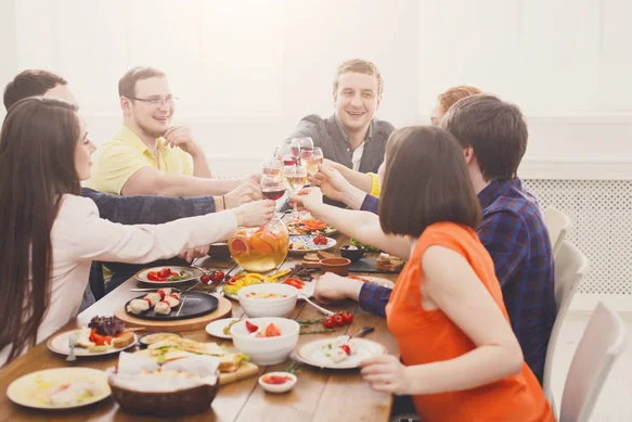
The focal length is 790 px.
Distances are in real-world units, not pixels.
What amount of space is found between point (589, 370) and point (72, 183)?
139 cm

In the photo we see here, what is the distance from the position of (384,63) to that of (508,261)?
290cm

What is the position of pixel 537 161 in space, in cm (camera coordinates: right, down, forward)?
(128, -29, 458)

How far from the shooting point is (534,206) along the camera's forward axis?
209 cm

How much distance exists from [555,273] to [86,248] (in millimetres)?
1341

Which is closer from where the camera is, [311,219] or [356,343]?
[356,343]

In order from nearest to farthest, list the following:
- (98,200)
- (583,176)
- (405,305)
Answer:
1. (405,305)
2. (98,200)
3. (583,176)

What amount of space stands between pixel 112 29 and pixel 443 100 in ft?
9.13

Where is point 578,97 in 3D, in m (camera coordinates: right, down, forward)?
(1.57, -0.68, 4.73)

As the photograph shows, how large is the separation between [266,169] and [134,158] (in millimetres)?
1110

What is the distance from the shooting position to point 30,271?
6.65ft

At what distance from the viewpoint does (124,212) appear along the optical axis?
285cm

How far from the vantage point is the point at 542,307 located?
2101 mm

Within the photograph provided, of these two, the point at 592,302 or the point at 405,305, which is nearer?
the point at 405,305

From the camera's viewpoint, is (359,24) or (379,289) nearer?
(379,289)

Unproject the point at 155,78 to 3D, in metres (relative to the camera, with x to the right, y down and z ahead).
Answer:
(-0.72, -0.59, 3.55)

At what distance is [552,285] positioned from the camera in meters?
2.09

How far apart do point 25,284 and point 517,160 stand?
133 centimetres

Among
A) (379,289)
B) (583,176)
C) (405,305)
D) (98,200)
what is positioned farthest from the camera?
(583,176)

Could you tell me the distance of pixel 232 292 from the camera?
2.17 m

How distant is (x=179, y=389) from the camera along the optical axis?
1391mm

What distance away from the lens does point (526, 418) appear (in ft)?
5.42

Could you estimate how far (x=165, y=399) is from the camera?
1.39 metres
